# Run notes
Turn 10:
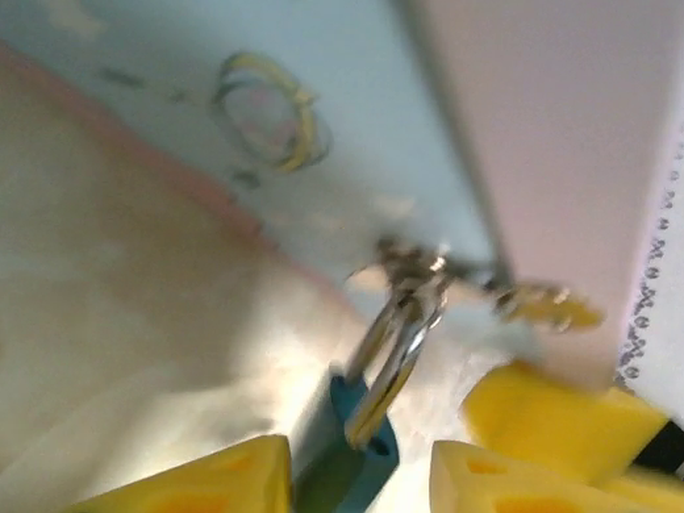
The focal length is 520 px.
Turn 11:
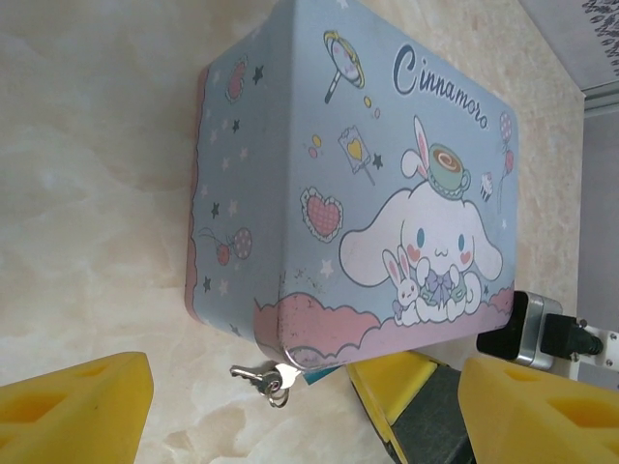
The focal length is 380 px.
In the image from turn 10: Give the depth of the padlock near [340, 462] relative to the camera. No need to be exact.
88 mm

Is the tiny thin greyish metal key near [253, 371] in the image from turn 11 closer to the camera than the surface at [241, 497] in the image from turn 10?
nope

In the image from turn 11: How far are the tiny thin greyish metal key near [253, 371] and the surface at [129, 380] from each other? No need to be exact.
118 mm

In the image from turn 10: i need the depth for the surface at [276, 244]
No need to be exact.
114 mm

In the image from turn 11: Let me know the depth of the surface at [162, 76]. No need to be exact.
166 mm

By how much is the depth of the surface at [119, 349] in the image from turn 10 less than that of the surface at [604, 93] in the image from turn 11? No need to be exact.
541 mm

